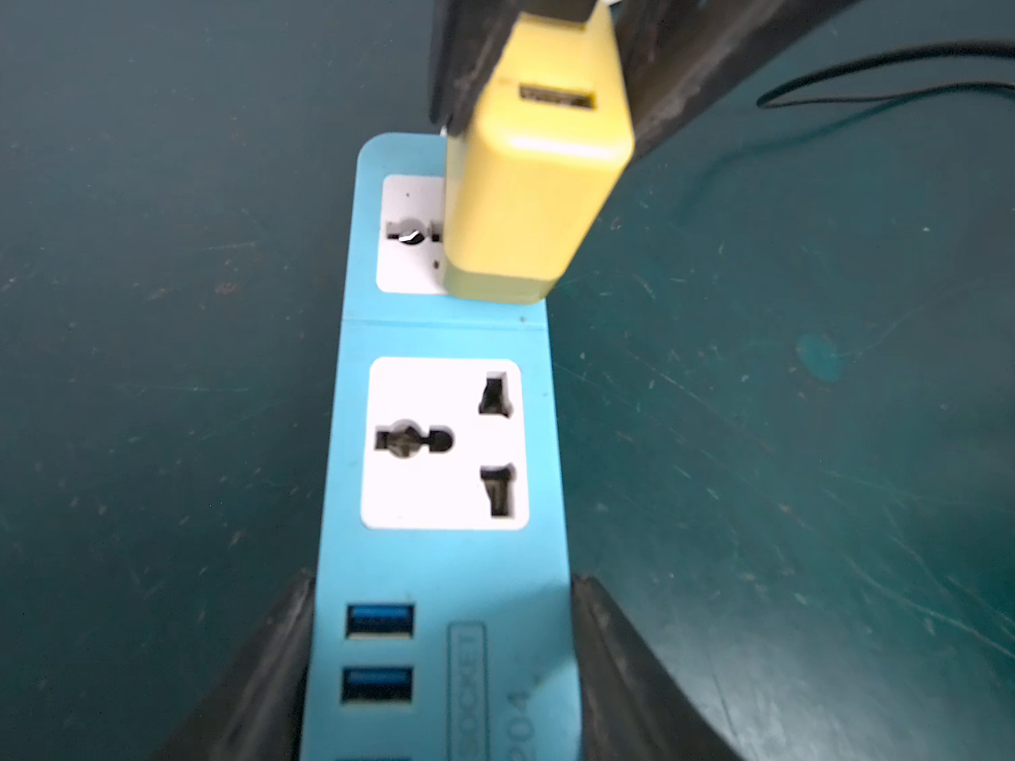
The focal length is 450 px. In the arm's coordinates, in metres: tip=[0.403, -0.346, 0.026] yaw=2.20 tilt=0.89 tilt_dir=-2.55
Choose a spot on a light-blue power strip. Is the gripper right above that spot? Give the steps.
Light-blue power strip: pixel (445, 667)
Going straight down, the gripper lands at: (447, 604)
Error right in the picture: about -0.001 m
Error up in the picture: about -0.008 m
Picture right, in the arm's axes = (cos(yaw), sin(yaw)) = (cos(2.20), sin(2.20)) = (-0.589, 0.808)
Picture up, in the arm's axes = (-sin(yaw), cos(yaw)) = (-0.808, -0.589)
Move = error right * picture right + error up * picture up = -0.001 * (-0.589, 0.808) + (-0.008) * (-0.808, -0.589) = (0.007, 0.004) m
Target = tip + move = (0.403, -0.346) + (0.007, 0.004) = (0.410, -0.342) m
Distance to move = sqrt(0.007^2 + 0.004^2) = 0.008 m
Lined up (within 0.02 m)? 0.008 < 0.02, so yes
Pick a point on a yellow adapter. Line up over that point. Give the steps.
Yellow adapter: pixel (539, 158)
Going straight down, the gripper lands at: (447, 604)
Error right in the picture: about 0.012 m
Error up in the picture: about 0.061 m
Picture right, in the arm's axes = (cos(yaw), sin(yaw)) = (cos(2.20), sin(2.20)) = (-0.589, 0.808)
Picture up, in the arm's axes = (-sin(yaw), cos(yaw)) = (-0.808, -0.589)
Move = error right * picture right + error up * picture up = 0.012 * (-0.589, 0.808) + 0.061 * (-0.808, -0.589) = (-0.056, -0.026) m
Target = tip + move = (0.403, -0.346) + (-0.056, -0.026) = (0.347, -0.372) m
Distance to move = sqrt((-0.056)^2 + (-0.026)^2) = 0.062 m
Lined up before the move (within 0.02 m)? 0.062 >= 0.02, so no
